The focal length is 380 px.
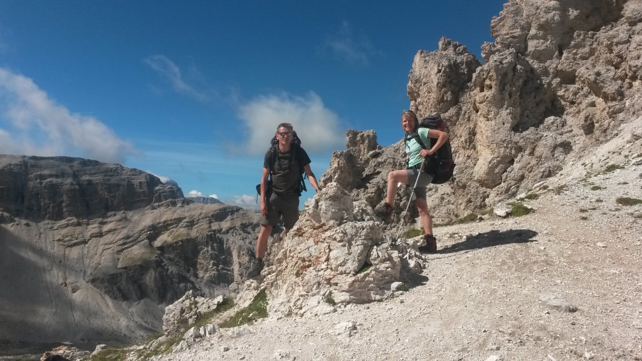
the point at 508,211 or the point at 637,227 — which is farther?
the point at 508,211

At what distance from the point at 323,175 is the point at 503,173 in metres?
17.0

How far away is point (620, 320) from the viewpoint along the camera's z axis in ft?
19.2

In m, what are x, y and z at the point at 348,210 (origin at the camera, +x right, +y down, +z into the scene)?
(0.71, 0.78, 9.65)

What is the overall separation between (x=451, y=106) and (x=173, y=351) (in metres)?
31.3

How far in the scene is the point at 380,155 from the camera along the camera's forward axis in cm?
4084

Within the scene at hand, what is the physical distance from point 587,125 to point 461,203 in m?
9.96

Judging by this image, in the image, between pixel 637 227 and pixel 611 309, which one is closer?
pixel 611 309

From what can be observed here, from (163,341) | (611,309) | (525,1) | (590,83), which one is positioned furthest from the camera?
(525,1)

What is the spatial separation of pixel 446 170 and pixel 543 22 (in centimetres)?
2671

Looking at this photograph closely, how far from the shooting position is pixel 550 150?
24641mm

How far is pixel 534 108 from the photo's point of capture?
27797 mm

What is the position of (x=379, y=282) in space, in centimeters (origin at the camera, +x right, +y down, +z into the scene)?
(127, 222, 817)

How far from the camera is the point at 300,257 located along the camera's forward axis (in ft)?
30.2

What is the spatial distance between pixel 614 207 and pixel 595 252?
3.92m

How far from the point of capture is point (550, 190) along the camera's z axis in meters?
14.7

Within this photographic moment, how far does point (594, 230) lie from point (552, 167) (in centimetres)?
1575

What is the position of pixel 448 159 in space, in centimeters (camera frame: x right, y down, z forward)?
(326, -54, 962)

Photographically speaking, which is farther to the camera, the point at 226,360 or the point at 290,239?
the point at 290,239

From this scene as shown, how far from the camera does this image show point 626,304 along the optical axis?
20.8 feet

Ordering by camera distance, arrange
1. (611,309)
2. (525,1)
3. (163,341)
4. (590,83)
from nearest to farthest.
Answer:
(611,309) → (163,341) → (590,83) → (525,1)

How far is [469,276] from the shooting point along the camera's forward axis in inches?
320

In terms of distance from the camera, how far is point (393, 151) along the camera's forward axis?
40.1 meters
